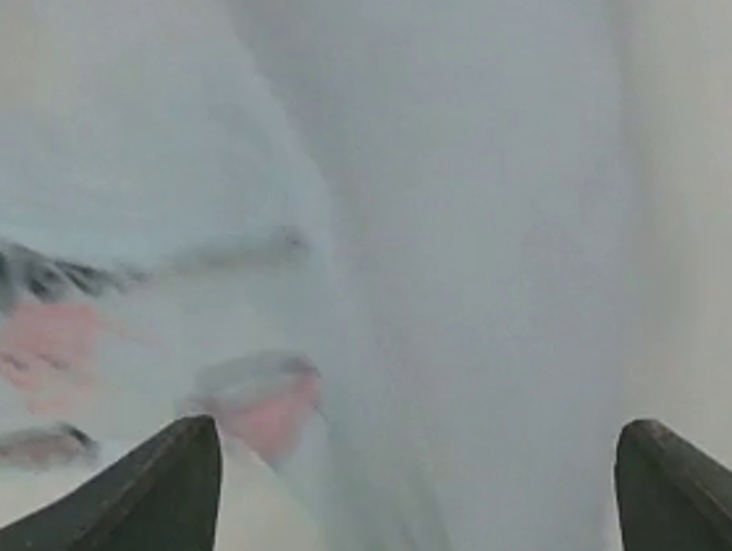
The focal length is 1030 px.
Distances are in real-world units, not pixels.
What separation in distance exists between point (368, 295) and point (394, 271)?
0.049ft

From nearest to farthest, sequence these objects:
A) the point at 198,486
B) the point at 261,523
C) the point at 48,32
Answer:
the point at 198,486, the point at 261,523, the point at 48,32

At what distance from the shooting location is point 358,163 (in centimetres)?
44.9

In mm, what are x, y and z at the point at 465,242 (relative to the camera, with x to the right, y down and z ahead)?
(41, -14, 433)

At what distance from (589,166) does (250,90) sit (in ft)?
0.502

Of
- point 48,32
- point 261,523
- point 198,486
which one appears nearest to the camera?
point 198,486

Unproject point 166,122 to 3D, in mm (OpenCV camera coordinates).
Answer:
(-89, -68, 465)

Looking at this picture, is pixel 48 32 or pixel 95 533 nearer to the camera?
pixel 95 533

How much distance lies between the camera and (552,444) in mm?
404

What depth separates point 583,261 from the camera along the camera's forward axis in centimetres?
42.5

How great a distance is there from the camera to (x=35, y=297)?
446 mm

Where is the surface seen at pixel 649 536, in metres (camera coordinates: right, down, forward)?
(0.036, 0.033, 0.128)

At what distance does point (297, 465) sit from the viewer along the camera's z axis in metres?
0.412

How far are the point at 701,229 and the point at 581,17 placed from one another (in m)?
0.111

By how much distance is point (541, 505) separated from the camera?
39.7cm

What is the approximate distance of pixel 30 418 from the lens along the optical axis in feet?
1.410

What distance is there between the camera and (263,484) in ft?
1.351

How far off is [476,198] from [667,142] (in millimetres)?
85

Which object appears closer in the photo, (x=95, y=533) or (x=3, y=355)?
(x=95, y=533)

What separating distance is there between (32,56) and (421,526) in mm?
277

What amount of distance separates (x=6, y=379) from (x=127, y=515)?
13.93 inches

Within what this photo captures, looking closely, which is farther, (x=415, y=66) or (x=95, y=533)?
(x=415, y=66)

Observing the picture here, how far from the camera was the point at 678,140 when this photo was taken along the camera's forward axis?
43.6 cm
